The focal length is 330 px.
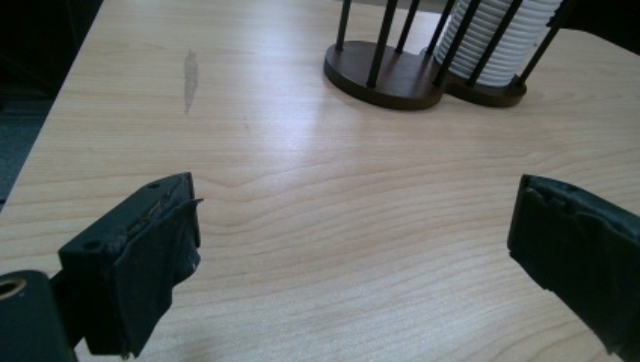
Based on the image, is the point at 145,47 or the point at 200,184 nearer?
the point at 200,184

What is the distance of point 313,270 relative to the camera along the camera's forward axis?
139 mm

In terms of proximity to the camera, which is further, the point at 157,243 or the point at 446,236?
the point at 446,236

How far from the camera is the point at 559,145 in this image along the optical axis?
0.870 feet

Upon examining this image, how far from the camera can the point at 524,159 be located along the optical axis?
0.784 feet

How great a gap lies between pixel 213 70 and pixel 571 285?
247mm

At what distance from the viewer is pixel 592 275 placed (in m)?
0.07

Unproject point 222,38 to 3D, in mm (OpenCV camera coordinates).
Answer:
(-88, -129, 293)

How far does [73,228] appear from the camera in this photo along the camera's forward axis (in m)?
0.13

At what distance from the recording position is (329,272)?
0.14m

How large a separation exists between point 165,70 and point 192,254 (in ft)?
0.64

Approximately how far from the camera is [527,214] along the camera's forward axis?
3.16 inches

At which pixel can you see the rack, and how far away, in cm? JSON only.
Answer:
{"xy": [393, 64], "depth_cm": 29.4}

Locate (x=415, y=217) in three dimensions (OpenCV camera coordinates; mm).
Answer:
(51, 19, 173)

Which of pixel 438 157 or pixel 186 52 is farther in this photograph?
pixel 186 52

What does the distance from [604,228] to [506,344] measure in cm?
9.0

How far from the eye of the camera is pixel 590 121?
0.31 metres

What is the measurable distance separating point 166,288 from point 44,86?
1.37 m
